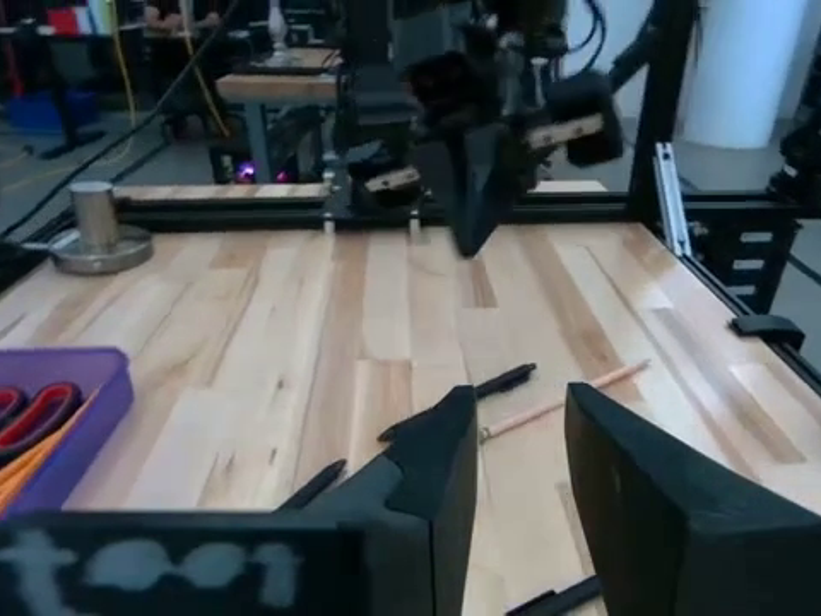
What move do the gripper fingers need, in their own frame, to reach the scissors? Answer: Move the gripper 33.1 cm left, 13.9 cm down and 22.6 cm forward.
